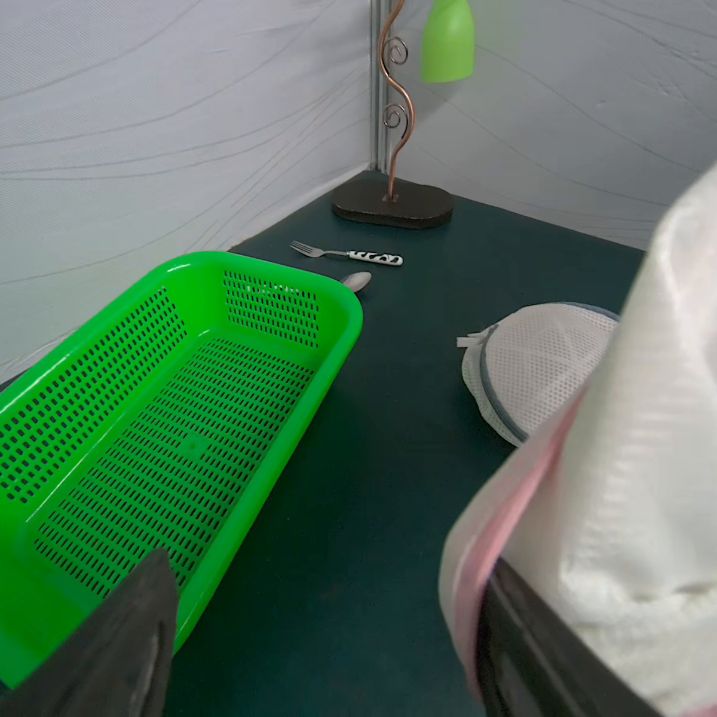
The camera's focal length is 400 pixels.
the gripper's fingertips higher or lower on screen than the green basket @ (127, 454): lower
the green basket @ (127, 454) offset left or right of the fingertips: 197 millimetres to the left
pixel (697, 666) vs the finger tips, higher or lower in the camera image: lower
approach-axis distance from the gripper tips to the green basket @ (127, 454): 257 millimetres
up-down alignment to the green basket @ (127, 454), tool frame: 189 millimetres down
